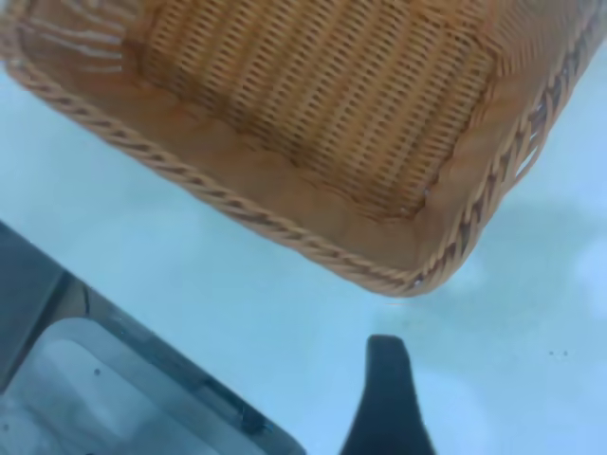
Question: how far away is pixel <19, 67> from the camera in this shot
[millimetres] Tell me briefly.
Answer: Seen from the camera, pixel <19, 67> lies at a depth of 330mm.

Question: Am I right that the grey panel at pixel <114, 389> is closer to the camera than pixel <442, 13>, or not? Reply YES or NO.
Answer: NO

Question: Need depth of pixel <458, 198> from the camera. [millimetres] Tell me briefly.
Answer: Seen from the camera, pixel <458, 198> lies at a depth of 298mm.

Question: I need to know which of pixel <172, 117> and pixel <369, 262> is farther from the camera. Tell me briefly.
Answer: Depth comparison of pixel <172, 117> and pixel <369, 262>: the farther is pixel <172, 117>.

